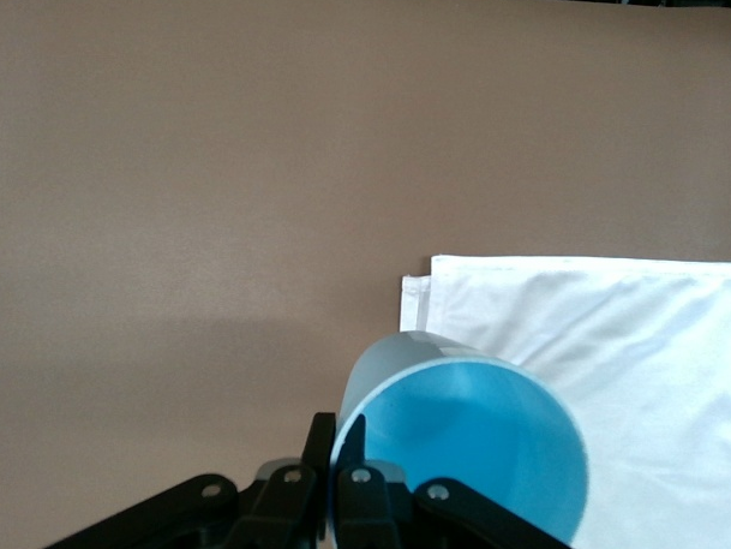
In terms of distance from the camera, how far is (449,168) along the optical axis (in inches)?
12.86

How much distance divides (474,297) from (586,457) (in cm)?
18.5

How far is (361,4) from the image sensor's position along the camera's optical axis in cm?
33.0

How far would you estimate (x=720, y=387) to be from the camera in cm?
32.7

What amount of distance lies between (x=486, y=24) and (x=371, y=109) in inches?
4.12

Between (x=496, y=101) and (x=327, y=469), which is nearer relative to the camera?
(x=327, y=469)

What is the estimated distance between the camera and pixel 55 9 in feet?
1.05

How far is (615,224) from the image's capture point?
329mm

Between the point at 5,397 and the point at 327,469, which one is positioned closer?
the point at 327,469

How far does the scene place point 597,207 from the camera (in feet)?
1.08

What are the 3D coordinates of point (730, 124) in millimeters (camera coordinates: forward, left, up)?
(336, -266, 109)

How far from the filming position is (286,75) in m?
0.33

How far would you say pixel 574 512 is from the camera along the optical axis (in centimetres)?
13.9

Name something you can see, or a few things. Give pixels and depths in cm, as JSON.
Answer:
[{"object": "cloth", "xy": [604, 321], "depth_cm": 32.4}, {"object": "cup", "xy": [460, 422], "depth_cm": 19.9}]

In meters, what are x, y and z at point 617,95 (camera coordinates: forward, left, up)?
(0.334, -0.182, 0.129)

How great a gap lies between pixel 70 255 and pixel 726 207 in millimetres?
464

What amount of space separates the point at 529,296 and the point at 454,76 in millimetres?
164
